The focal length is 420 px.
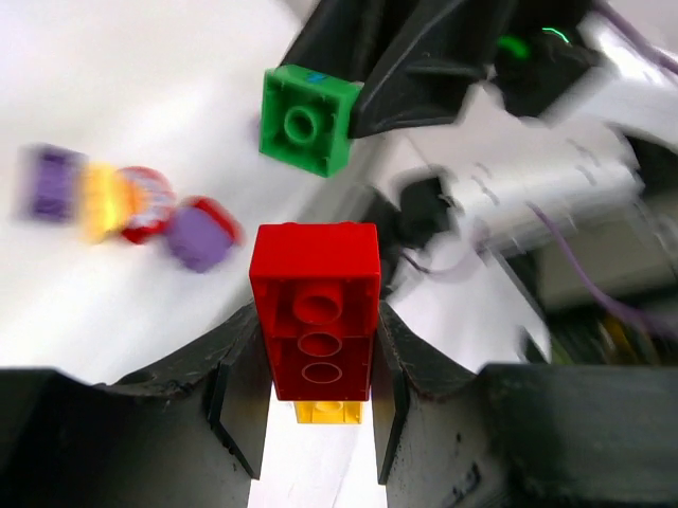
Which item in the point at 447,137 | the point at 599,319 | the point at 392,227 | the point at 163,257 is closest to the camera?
the point at 163,257

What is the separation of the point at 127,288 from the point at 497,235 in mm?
699

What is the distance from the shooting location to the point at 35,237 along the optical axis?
0.319m

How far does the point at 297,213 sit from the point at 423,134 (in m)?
0.376

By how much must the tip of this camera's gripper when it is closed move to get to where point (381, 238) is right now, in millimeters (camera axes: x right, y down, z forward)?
(63, -42, 408)

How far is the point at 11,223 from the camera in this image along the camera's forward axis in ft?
1.019

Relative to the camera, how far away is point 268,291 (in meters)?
0.105

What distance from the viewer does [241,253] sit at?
452mm

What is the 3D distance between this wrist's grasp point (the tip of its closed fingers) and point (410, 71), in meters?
0.097

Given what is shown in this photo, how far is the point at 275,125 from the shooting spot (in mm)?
157

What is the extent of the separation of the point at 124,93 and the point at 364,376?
0.414 m

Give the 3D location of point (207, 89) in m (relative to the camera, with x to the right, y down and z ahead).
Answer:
(-0.158, -0.202, 0.496)

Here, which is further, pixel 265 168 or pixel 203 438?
pixel 265 168

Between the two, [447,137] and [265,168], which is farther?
[447,137]

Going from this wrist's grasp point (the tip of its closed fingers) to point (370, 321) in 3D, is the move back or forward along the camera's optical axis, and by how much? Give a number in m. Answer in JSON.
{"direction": "back", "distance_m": 0.038}

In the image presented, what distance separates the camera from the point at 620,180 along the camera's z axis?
442mm

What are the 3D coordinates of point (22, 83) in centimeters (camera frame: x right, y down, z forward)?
(-27.0, -14.9, 35.1)

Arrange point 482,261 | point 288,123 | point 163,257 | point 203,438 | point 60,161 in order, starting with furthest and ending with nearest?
1. point 482,261
2. point 163,257
3. point 60,161
4. point 288,123
5. point 203,438

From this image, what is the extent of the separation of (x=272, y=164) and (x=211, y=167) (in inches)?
3.67

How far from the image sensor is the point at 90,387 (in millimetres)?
40

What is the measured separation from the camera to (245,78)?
0.550 m

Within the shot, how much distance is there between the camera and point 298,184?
555mm

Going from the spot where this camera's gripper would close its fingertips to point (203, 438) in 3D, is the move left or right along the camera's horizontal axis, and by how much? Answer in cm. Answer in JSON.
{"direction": "left", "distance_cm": 1.7}

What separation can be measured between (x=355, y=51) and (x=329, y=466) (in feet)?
1.302

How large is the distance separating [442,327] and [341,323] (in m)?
0.600

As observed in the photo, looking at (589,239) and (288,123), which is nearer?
(288,123)

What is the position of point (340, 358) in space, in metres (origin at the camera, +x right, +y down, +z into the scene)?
(0.000, 0.030, 0.126)
